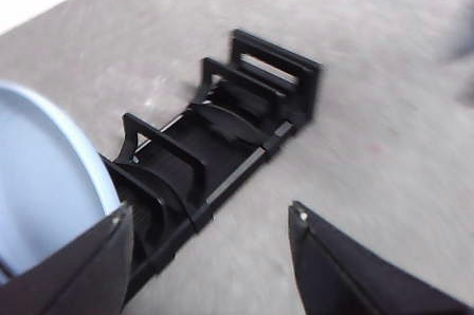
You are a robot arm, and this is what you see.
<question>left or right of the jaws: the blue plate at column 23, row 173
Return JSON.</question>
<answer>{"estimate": "left"}</answer>
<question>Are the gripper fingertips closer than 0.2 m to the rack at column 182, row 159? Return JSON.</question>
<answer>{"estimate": false}</answer>
